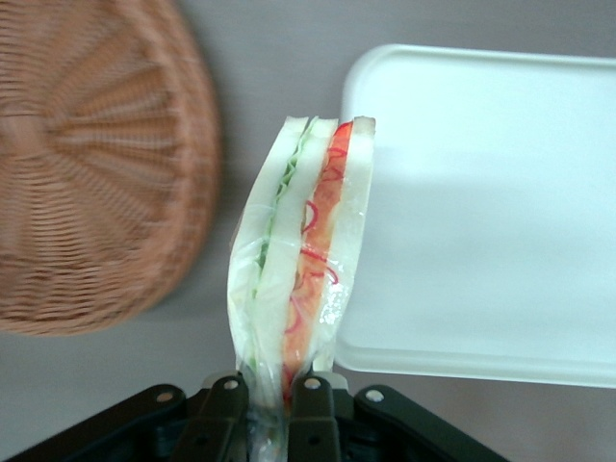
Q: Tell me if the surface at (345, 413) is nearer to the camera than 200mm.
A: Yes
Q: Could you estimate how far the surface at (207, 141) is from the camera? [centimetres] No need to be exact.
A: That's 23cm.
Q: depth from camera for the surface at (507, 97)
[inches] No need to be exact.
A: Somewhere near 10in.
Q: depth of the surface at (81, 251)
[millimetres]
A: It's roughly 305mm from the lens.
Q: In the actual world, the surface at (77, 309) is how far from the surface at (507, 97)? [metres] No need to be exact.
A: Around 0.36m, point to point.
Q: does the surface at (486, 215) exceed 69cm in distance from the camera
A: No
